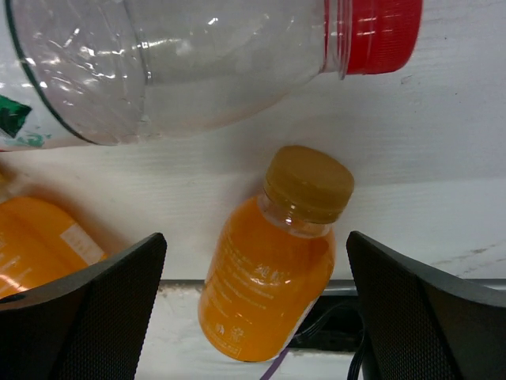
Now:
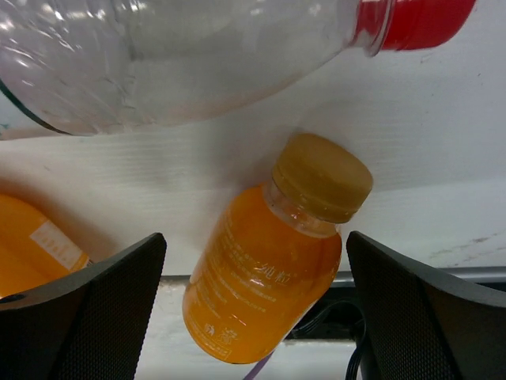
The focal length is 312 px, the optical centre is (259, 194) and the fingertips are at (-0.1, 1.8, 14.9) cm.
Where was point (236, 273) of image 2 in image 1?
[237, 274]
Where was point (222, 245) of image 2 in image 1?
[224, 250]
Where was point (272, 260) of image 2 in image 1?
[266, 261]
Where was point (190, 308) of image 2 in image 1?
[203, 310]
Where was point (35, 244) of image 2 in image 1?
[64, 243]
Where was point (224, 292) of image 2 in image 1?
[228, 293]
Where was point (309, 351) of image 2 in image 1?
[318, 362]
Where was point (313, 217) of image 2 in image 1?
[302, 220]
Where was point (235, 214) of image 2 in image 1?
[234, 222]
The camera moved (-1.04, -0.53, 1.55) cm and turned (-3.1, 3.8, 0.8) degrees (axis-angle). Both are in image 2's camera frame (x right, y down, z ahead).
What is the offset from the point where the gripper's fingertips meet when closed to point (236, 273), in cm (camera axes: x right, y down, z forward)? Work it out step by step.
In image 1: (237, 274)
Lens distortion: small
Without the rotation = (237, 274) rotated by (3.1, -3.8, -0.8) degrees = (217, 257)
Shift in x = 217 - 236 = -19 px
Pixels from centre = 217 - 259 = -42 px
Depth = (focal length * move right - pixels from centre * move ahead) / shift = (312 * (-1.04) - (-42) * 1.55) / (-19) = (-324.48 - (-65.1)) / (-19) = -259.38 / (-19) = 13.7 cm
Right of the camera = (x - centre x) * depth / focal length = (236 - 259) * 13.7 / 312 = -1.0 cm
Down from the camera = (y - centre y) * depth / focal length = (273 - 194) * 13.7 / 312 = 3.5 cm
From the fingertips = (right, down, depth) - fingertips = (-1.0, 3.5, 13.7) - (-0.1, 1.8, 14.9) = (-0.9, 1.7, -1.2) cm
Is that point where the fingertips would close? yes
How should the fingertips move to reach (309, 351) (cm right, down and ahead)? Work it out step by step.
In image 1: (318, 362)
Lens distortion: small
Without the rotation = (318, 362) rotated by (3.1, -3.8, -0.8) degrees = (298, 339)
Shift in y = 339 - 351 = -12 px
Pixels from centre = 339 - 194 = 145 px
Depth = (focal length * move down - pixels from centre * move ahead) / shift = (312 * (-0.53) - 145 * 1.55) / (-12) = (-165.36 - 224.75) / (-12) = -390.11 / (-12) = 32.5 cm
Right of the camera = (x - centre x) * depth / focal length = (309 - 259) * 32.5 / 312 = 5.2 cm
Down from the camera = (y - centre y) * depth / focal length = (351 - 194) * 32.5 / 312 = 16.4 cm
From the fingertips = (right, down, depth) - fingertips = (5.2, 16.4, 32.5) - (-0.1, 1.8, 14.9) = (5.3, 14.6, 17.6) cm
Is that point where the fingertips would close? no
